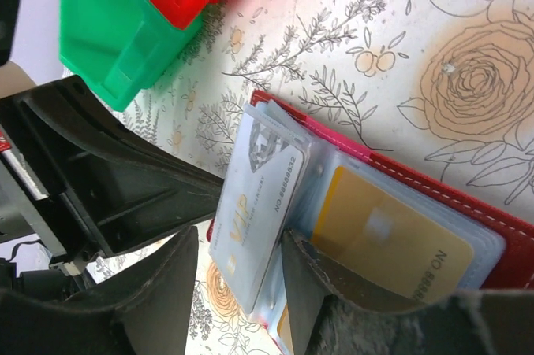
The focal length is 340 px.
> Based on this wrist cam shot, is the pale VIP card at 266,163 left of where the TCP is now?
No.
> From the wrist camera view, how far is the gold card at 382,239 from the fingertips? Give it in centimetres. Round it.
Roughly 6 cm.
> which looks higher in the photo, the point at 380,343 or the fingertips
The fingertips.
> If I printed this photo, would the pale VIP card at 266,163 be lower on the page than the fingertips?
No.
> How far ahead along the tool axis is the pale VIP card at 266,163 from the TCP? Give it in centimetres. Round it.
Roughly 3 cm.
